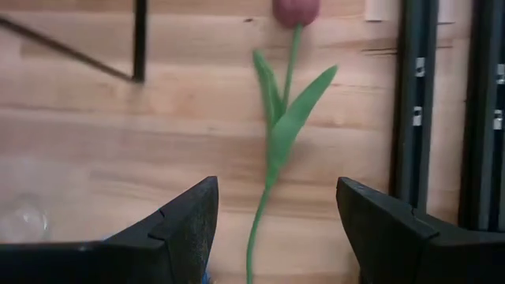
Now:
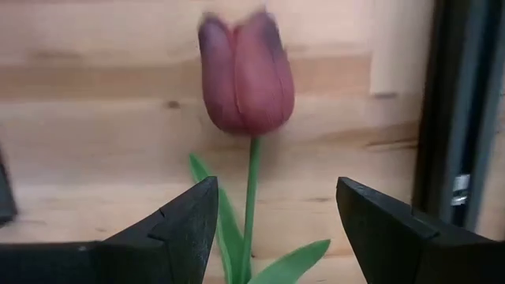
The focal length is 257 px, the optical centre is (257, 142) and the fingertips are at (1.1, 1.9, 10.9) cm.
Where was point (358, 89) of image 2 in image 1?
[357, 16]
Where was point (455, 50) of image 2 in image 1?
out of view
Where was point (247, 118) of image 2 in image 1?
[296, 4]
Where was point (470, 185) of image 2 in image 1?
[426, 64]
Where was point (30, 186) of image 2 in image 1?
[157, 64]
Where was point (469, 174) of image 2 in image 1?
[425, 57]
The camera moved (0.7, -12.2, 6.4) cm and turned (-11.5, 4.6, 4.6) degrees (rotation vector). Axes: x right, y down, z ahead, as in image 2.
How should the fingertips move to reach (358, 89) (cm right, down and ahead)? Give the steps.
Same point in image 1: (357, 16)
Lens distortion: small
Corrected for the turn = (357, 16) rotated by (11.5, -4.6, -4.6) degrees = (332, -59)
Disparity in y = -59 - 89 = -148 px
Pixels from centre = -59 - 142 = -201 px
Depth = (focal length * move down - pixels from centre * move ahead) / disparity = (257 * (-12.2) - (-201) * 6.4) / (-148) = (-3135.4 - (-1286.4)) / (-148) = -1849 / (-148) = 12.5 cm
Right of the camera = (x - centre x) * depth / focal length = (358 - 257) * 12.5 / 257 = 4.9 cm
Down from the camera = (y - centre y) * depth / focal length = (89 - 142) * 12.5 / 257 = -2.6 cm
From the fingertips = (right, down, depth) - fingertips = (4.9, -2.6, 12.5) - (1.1, 1.9, 10.9) = (3.8, -4.5, 1.6) cm
If I closed now, would that point be between the fingertips? no
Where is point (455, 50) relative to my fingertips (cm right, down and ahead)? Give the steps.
Same point in image 1: out of view, so can't triangulate
Depth ≈ 10.7 cm
Right of the camera ≈ 8.4 cm
Down from the camera ≈ -3.9 cm
From the fingertips = (right, down, depth) - fingertips = (8.4, -3.9, 10.7) - (1.1, 1.9, 10.9) = (7.3, -5.8, -0.2) cm
If I closed now, would that point be between the fingertips? no
